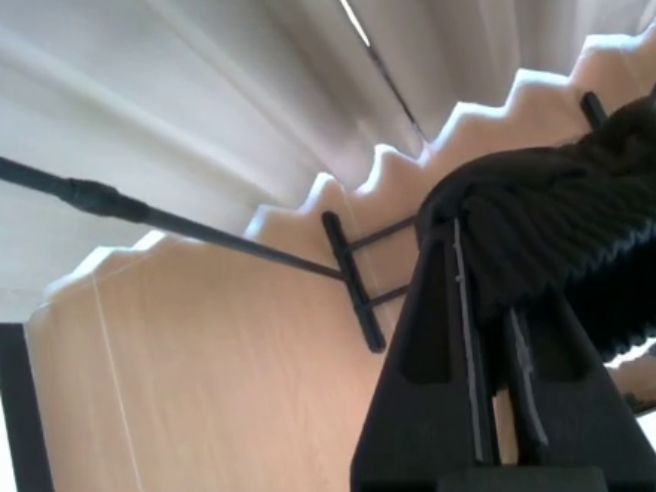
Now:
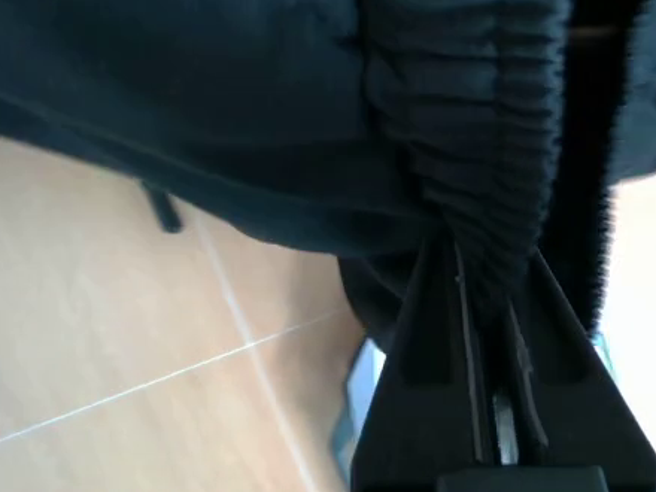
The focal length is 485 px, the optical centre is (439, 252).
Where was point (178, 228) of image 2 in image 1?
[382, 350]
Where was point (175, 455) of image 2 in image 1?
out of view
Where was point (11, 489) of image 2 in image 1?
out of view
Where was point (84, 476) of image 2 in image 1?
out of view
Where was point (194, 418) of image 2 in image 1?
out of view
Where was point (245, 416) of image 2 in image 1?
out of view
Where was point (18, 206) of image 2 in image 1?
[263, 333]
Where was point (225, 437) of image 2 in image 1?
out of view
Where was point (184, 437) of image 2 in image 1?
out of view
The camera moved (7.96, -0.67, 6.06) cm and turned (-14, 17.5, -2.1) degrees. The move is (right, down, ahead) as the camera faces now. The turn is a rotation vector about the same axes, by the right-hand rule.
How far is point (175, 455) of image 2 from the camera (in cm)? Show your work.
In image 1: out of view, so can't triangulate
Estimated depth: about 117.2 cm
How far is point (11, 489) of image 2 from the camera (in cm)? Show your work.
In image 1: out of view, so can't triangulate
Estimated depth: about 112.7 cm
